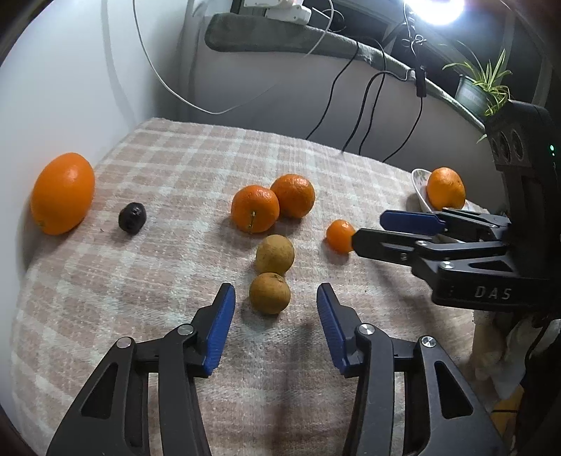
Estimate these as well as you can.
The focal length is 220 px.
Operator: If the image were rotated 180 degrees, which side of the small dark fruit at (133, 216) would the small brown fruit at (269, 292) be on, right or left?
A: right
B: left
Robot: B
Operator: In which direction, rightward or leftward from the camera, would a sideways sweep of the small dark fruit at (133, 216) bring it into contact with the small brown fruit at (269, 292)?
A: rightward
B: leftward
Robot: A
